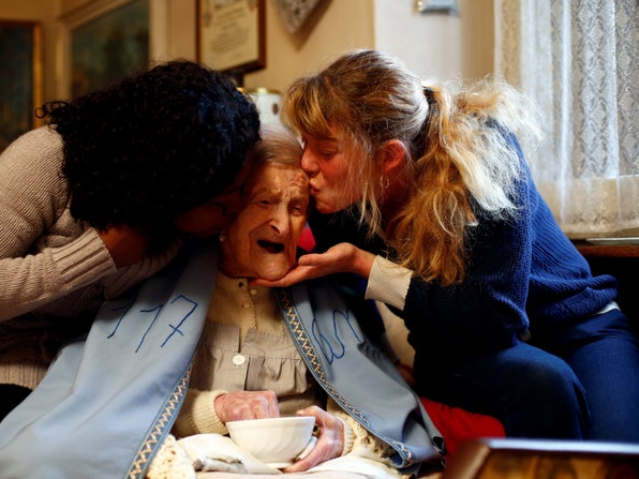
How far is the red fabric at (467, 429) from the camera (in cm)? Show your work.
Opposite edges: (445, 447), (503, 426)
Actual span: about 13.9 cm
Span in pixels = sqrt((503 - 445)^2 + (447 - 426)^2) = 62 px
Focal length: about 760 px
Depth = focal length * actual span / span in pixels = 760 * 13.9 / 62 = 170.4 cm
